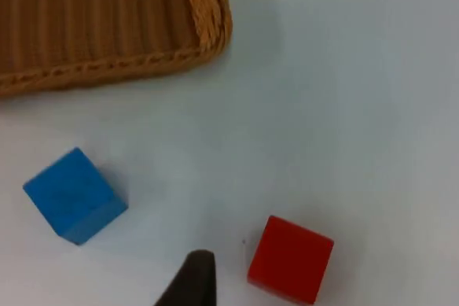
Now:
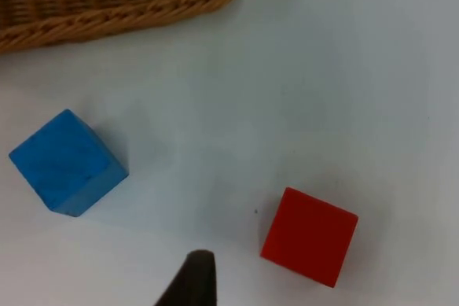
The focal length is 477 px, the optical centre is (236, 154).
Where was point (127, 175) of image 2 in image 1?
[127, 207]
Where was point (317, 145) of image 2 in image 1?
[297, 180]
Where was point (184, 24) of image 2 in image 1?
[180, 75]
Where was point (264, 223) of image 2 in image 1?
[251, 251]
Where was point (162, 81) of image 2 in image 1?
[160, 123]
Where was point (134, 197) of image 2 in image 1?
[133, 227]
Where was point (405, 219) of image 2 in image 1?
[377, 247]
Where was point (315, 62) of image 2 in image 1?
[295, 108]
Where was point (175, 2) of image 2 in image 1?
[170, 55]
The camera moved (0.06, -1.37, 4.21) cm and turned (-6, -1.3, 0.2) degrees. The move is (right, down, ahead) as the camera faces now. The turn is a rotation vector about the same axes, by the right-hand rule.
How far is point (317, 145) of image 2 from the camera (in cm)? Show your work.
Match in image 1: (297, 180)
Lens distortion: small
Without the rotation = (297, 180) rotated by (6, 1.3, -0.2) degrees = (308, 130)
Parallax in y = 130 - 145 = -15 px
Pixels from centre = 130 - 154 = -24 px
Depth = (focal length · move down - pixels from centre · move ahead) / parallax = (477 · (-1.37) - (-24) · 4.21) / (-15) = (-653.49 - (-101.04)) / (-15) = -552.45 / (-15) = 36.8 cm
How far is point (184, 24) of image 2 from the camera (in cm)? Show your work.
Match in image 1: (180, 75)
Lens distortion: small
Without the rotation = (180, 75) rotated by (6, 1.3, -0.2) degrees = (189, 23)
Parallax in x = 189 - 184 = 5 px, too small to triangulate
Estimated depth ≈ 38.5 cm
